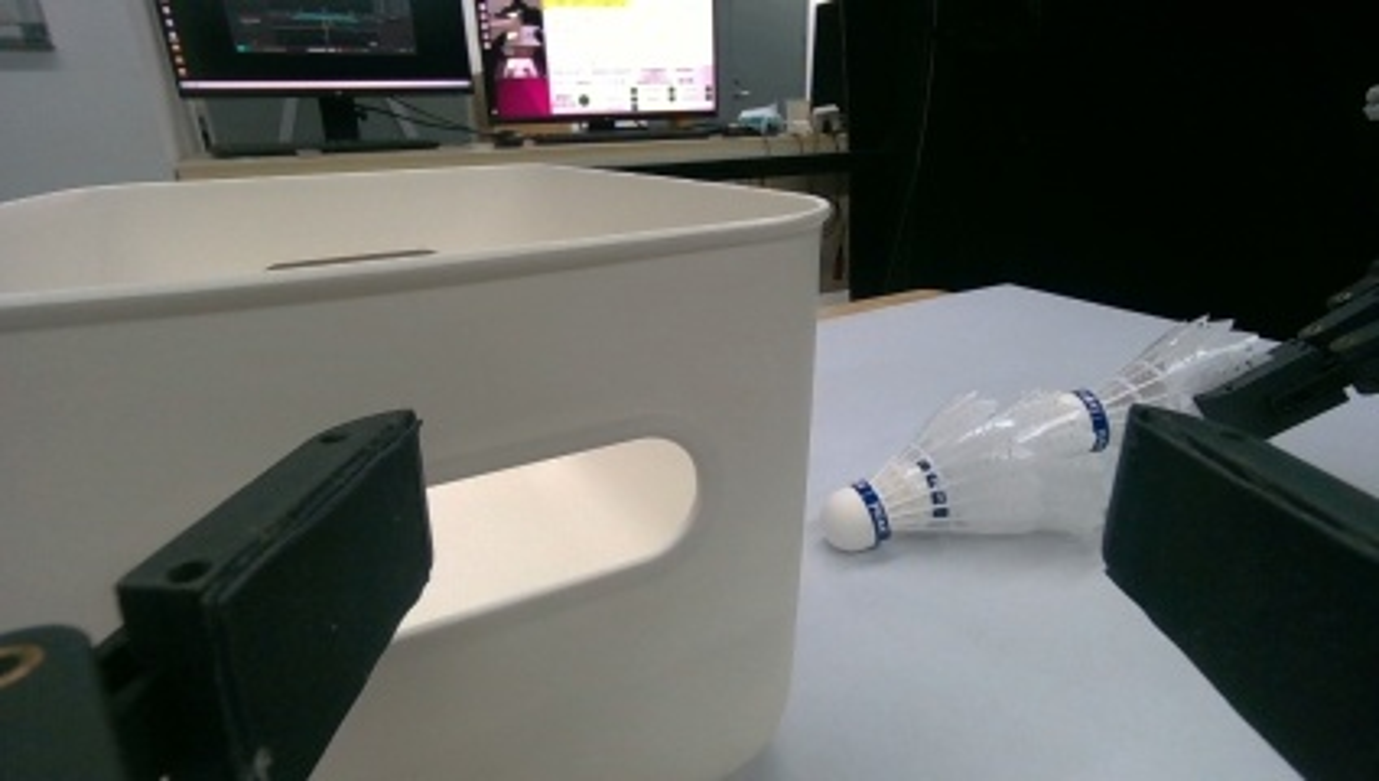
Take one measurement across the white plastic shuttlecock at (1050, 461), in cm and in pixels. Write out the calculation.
Actual size ≈ 5.7 cm
Opposite edges: (1028, 395), (1073, 528)
Apparent size = √((1073 − 1028)² + (528 − 395)²) = 140 px
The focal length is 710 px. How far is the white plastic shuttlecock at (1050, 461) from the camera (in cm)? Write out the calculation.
Depth = focal length × actual size ÷ apparent size = 710 × 5.7 ÷ 140 = 28.9 cm
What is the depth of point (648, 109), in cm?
186.9
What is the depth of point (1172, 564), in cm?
7.9
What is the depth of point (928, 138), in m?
1.508
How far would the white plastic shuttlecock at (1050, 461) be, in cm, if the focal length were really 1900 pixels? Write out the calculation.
Depth = focal length × actual size ÷ apparent size = 1900 × 5.7 ÷ 140 = 77.4 cm
